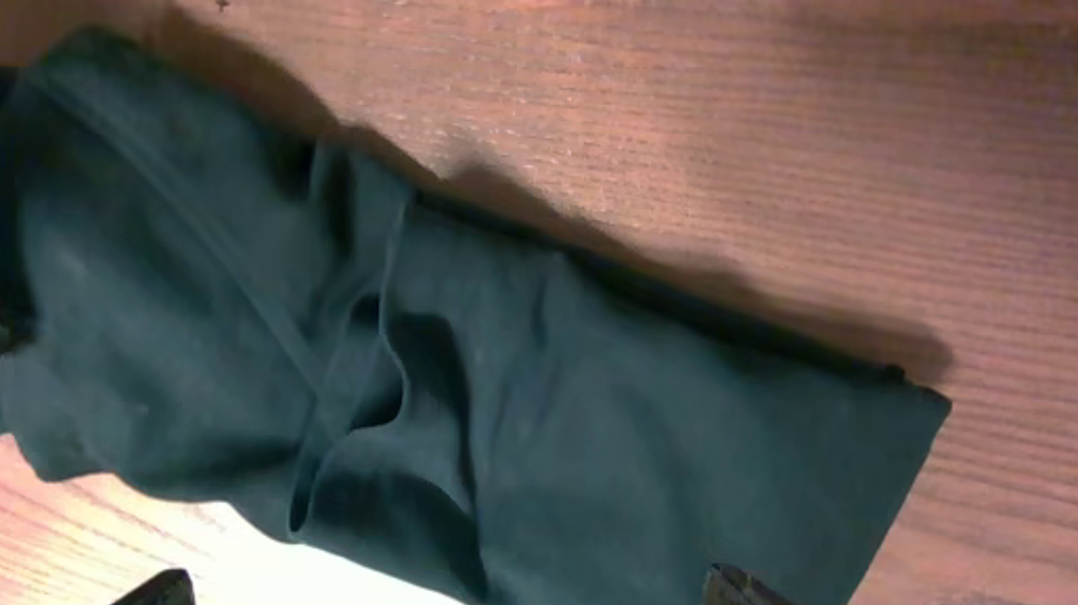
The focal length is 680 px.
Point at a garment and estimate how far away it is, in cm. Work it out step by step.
Position in the image: (327, 354)
Opposite edges: (318, 545), (450, 201)
Size in the image = sqrt((450 - 318)**2 + (545 - 201)**2) = 368 px
True size ~ 14.1 cm
Distance from the camera = focal length * true size / size in the image = 680 * 14.1 / 368 = 26.1 cm
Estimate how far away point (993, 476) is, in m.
0.23
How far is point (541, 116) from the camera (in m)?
0.25
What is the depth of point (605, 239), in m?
0.25
